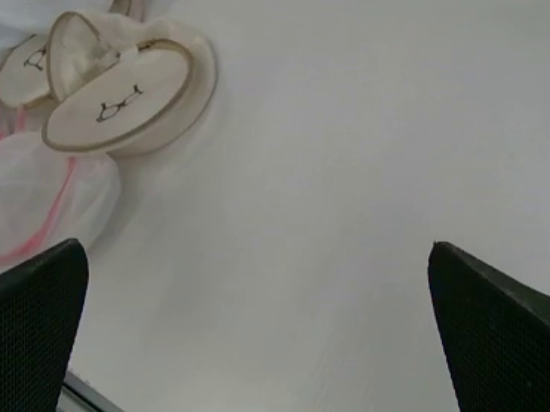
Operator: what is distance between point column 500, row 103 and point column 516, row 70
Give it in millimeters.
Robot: approx. 31 millimetres
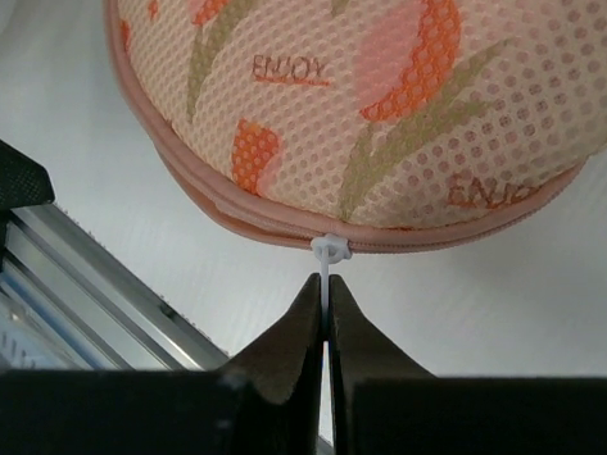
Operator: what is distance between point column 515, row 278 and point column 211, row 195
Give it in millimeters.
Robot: approx. 105 millimetres
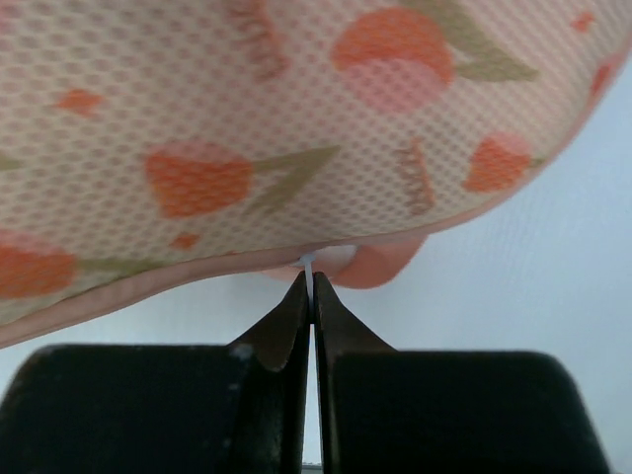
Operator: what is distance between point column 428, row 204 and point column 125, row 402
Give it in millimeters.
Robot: approx. 124 millimetres
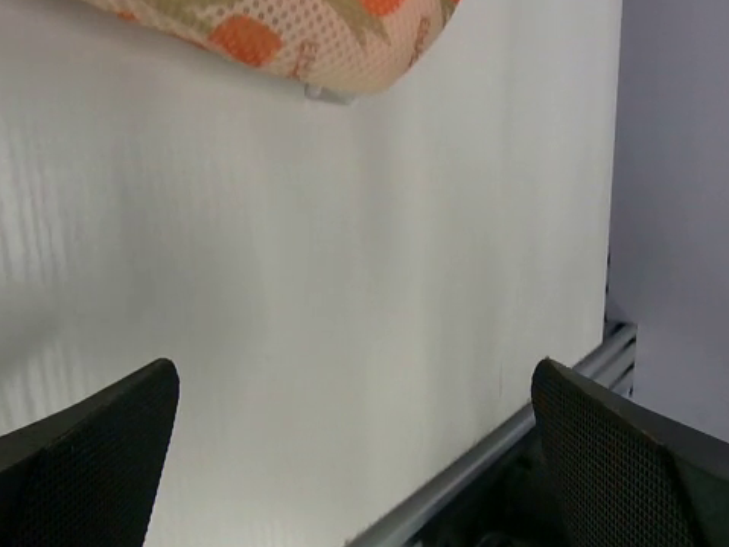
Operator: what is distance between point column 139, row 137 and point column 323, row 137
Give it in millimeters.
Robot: approx. 79 millimetres
